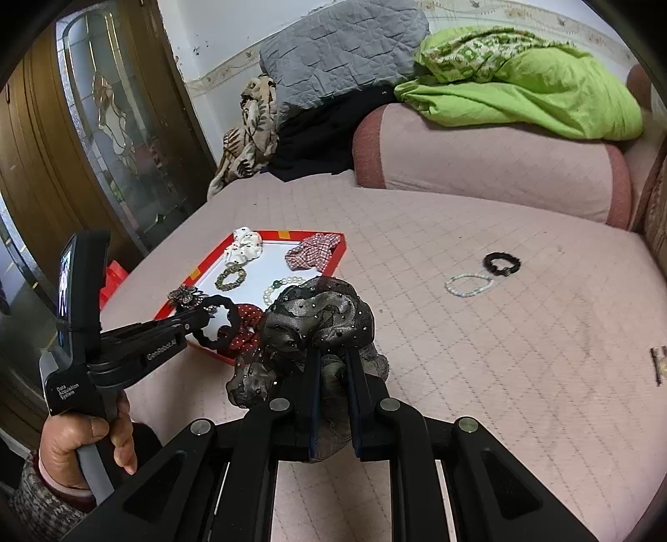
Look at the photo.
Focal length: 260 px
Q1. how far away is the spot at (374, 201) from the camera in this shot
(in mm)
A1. ~550 mm

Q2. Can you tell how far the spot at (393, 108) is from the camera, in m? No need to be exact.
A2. ~0.55 m

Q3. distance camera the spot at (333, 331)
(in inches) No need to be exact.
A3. ~5 in

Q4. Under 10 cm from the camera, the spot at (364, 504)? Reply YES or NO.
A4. NO

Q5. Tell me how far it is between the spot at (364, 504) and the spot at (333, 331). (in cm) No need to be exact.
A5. ~18 cm

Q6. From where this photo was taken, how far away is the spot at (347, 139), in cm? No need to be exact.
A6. ~64 cm

